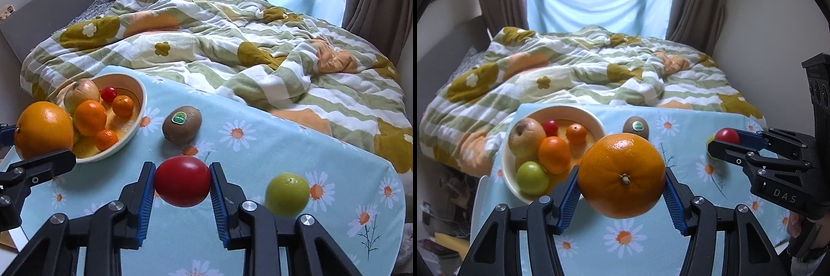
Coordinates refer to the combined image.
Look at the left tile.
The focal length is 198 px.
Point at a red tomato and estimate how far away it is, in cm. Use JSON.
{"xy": [182, 180], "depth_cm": 10.5}
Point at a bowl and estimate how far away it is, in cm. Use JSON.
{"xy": [137, 121], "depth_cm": 28.7}
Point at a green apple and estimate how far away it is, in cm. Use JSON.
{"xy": [287, 194], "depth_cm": 17.6}
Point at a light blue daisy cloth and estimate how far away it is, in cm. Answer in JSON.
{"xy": [260, 156], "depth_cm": 25.8}
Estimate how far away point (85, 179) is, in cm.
28.0
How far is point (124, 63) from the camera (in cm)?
77.1
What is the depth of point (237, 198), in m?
0.09
